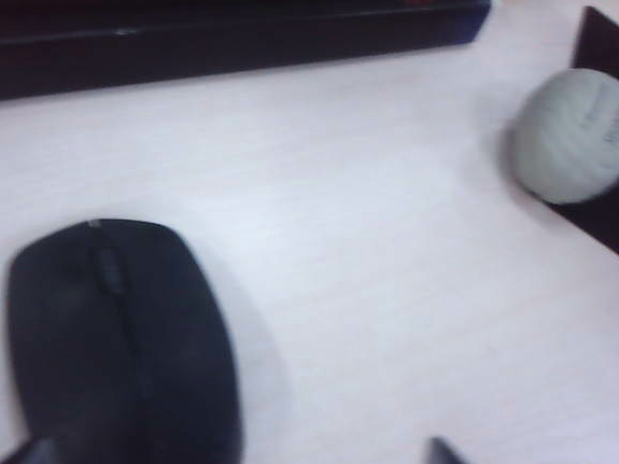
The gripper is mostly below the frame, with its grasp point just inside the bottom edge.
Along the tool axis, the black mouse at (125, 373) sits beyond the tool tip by 1.4 inches.
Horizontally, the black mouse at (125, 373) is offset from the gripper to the left.
